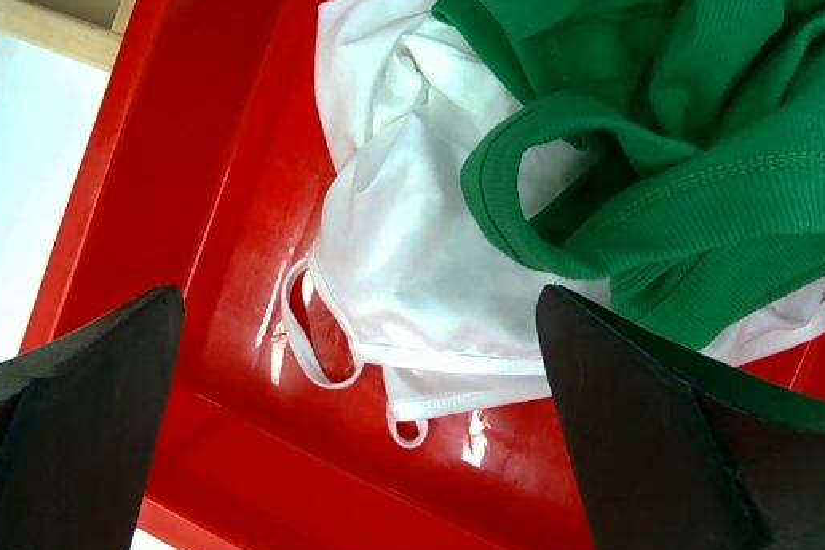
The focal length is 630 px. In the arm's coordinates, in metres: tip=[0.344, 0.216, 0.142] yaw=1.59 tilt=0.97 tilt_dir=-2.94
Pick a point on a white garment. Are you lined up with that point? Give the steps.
White garment: at (407, 246)
Where the gripper would land, going straight down: (421, 288)
Offset right in the picture ≈ -0.005 m
Offset up in the picture ≈ 0.015 m
Picture right, in the arm's axes = (cos(yaw), sin(yaw)) = (cos(1.59), sin(1.59)) = (-0.019, 1.000)
Picture up, in the arm's axes = (-sin(yaw), cos(yaw)) = (-1.000, -0.019)
Move = offset right * picture right + offset up * picture up = -0.005 * (-0.019, 1.000) + 0.015 * (-1.000, -0.019) = (-0.015, -0.005) m
New position = tip + move = (0.344, 0.216) + (-0.015, -0.005) = (0.329, 0.211) m
Length of the move = sqrt((-0.015)^2 + (-0.005)^2) = 0.016 m
Lined up (within 0.02 m)? 0.016 < 0.02, so yes
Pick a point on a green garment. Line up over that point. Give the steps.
Green garment: at (647, 39)
Where the gripper would land, going straight down: (421, 288)
Offset right in the picture ≈ 0.082 m
Offset up in the picture ≈ 0.087 m
Picture right, in the arm's axes = (cos(yaw), sin(yaw)) = (cos(1.59), sin(1.59)) = (-0.019, 1.000)
Picture up, in the arm's axes = (-sin(yaw), cos(yaw)) = (-1.000, -0.019)
Move = offset right * picture right + offset up * picture up = 0.082 * (-0.019, 1.000) + 0.087 * (-1.000, -0.019) = (-0.089, 0.080) m
New position = tip + move = (0.344, 0.216) + (-0.089, 0.080) = (0.255, 0.296) m
Length of the move = sqrt((-0.089)^2 + 0.080^2) = 0.120 m
Lined up before moving (within 0.02 m)? 0.120 >= 0.02, so no
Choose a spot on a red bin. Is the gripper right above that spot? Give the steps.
Red bin: at (168, 150)
Where the gripper would land, going straight down: (421, 288)
Offset right in the picture ≈ -0.100 m
Offset up in the picture ≈ 0.056 m
Picture right, in the arm's axes = (cos(yaw), sin(yaw)) = (cos(1.59), sin(1.59)) = (-0.019, 1.000)
Picture up, in the arm's axes = (-sin(yaw), cos(yaw)) = (-1.000, -0.019)
Move = offset right * picture right + offset up * picture up = -0.100 * (-0.019, 1.000) + 0.056 * (-1.000, -0.019) = (-0.054, -0.101) m
New position = tip + move = (0.344, 0.216) + (-0.054, -0.101) = (0.290, 0.115) m
Length of the move = sqrt((-0.054)^2 + (-0.101)^2) = 0.115 m
Lined up (within 0.02 m)? 0.115 >= 0.02, so no
